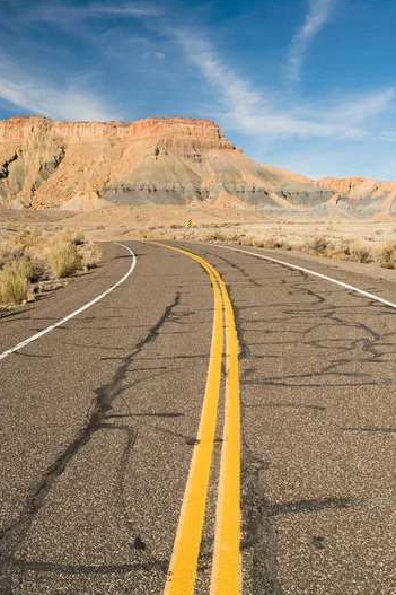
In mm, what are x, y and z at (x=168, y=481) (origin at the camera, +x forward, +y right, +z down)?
(3089, -199, 1245)

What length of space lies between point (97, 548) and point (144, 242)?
36.2 meters

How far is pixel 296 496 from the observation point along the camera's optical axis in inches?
115

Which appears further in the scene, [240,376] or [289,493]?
[240,376]

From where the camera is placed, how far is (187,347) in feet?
21.5

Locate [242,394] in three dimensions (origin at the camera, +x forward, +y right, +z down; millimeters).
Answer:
(4691, 449, 990)

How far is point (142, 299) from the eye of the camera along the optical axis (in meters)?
10.7

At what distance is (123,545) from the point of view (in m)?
2.48

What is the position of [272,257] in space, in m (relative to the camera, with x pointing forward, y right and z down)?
(19.80, 3.17, -1.67)

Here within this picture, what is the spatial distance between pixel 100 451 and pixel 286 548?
167 centimetres

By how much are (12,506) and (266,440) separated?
1.91 m

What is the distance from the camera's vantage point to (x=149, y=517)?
8.90 feet

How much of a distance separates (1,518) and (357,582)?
6.73ft

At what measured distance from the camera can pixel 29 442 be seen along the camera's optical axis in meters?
3.77

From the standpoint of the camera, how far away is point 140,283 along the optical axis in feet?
43.6

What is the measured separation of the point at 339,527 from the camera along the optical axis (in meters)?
2.60

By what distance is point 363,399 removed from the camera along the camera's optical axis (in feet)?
14.8

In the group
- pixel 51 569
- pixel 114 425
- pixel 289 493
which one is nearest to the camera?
pixel 51 569

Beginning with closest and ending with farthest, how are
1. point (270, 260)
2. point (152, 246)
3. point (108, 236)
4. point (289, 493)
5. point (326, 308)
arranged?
point (289, 493), point (326, 308), point (270, 260), point (152, 246), point (108, 236)

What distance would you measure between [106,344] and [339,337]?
3.46m

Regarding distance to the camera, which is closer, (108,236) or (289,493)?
(289,493)

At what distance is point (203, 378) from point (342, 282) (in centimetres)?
807
